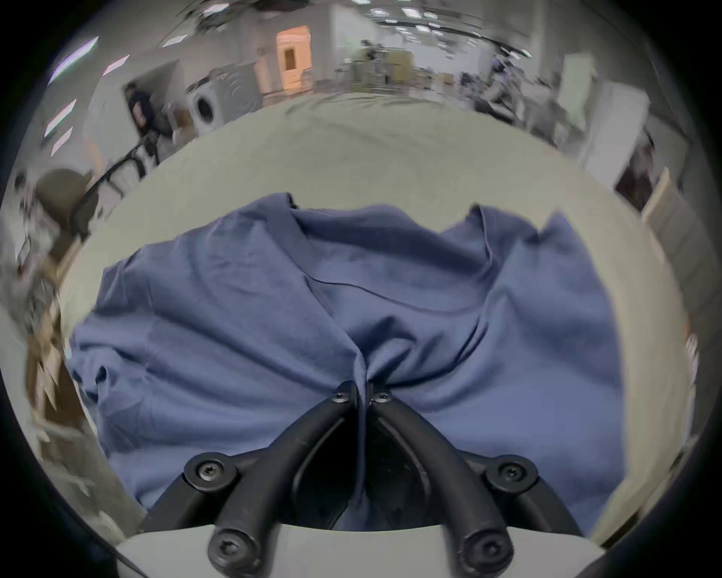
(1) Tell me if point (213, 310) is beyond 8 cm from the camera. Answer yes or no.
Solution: yes
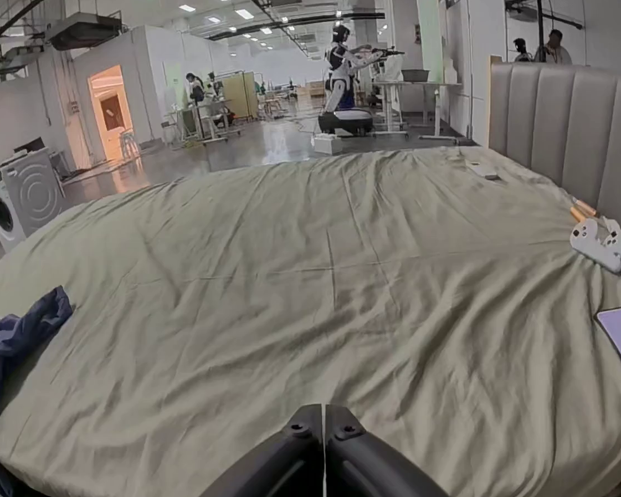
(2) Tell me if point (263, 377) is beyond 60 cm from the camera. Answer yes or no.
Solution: no
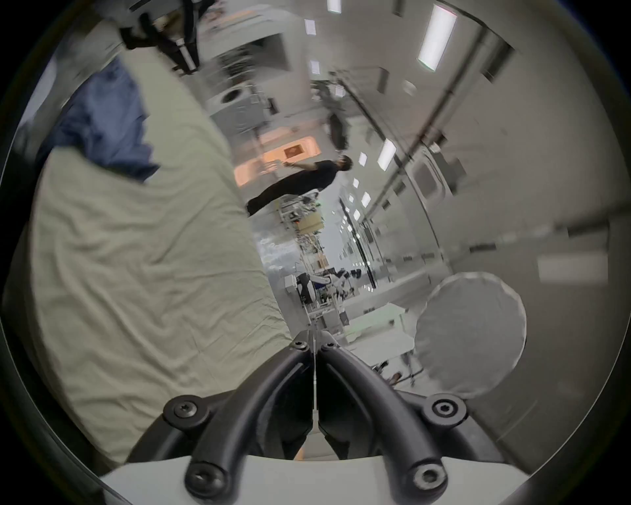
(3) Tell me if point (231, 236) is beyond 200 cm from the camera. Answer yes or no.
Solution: no
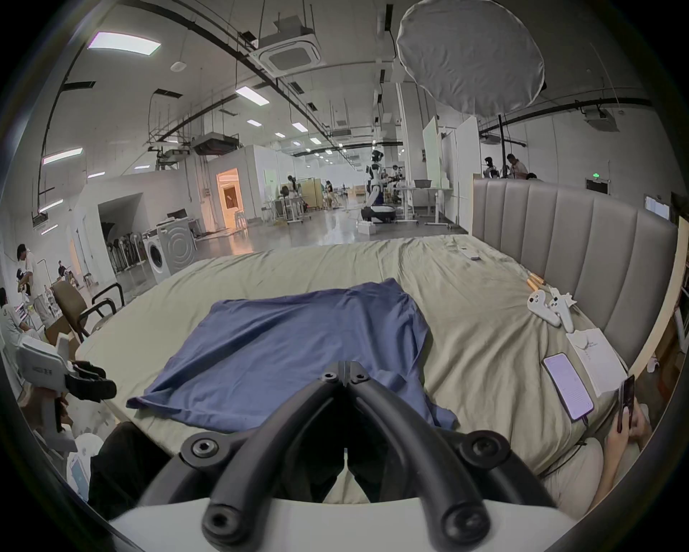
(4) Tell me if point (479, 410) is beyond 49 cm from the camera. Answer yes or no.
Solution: no
